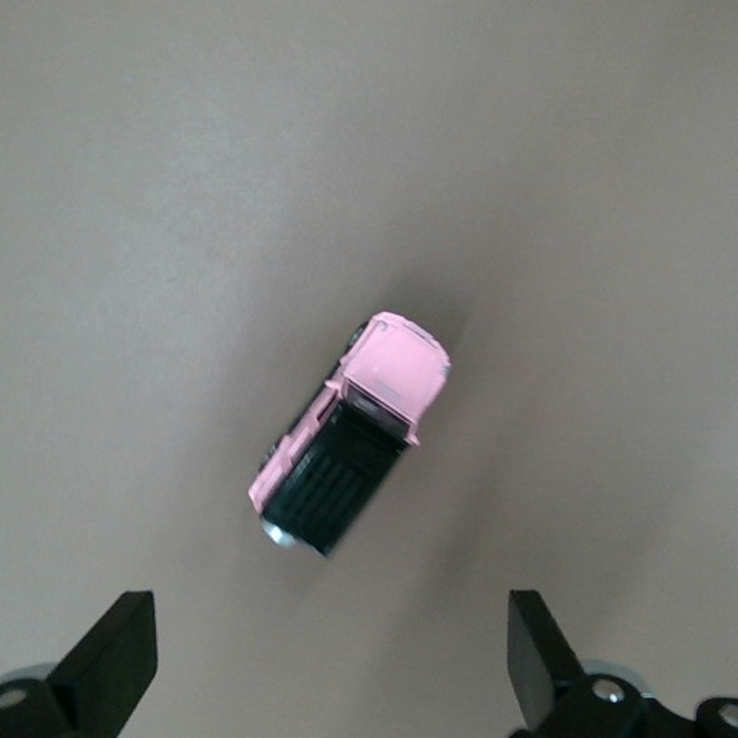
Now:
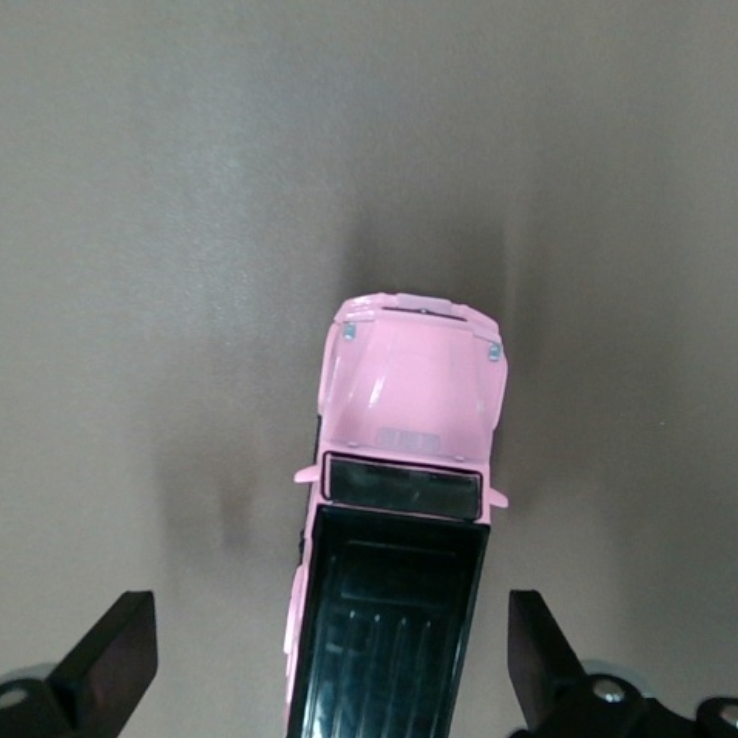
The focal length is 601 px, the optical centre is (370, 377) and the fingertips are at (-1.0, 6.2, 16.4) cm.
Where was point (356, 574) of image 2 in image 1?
[340, 436]
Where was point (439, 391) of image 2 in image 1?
[410, 376]
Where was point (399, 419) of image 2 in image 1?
[386, 380]
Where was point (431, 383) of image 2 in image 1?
[408, 371]
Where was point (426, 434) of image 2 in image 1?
[395, 393]
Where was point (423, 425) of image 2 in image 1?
[396, 388]
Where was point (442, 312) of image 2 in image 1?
[428, 340]
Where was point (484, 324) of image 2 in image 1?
[443, 355]
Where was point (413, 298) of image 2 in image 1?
[416, 326]
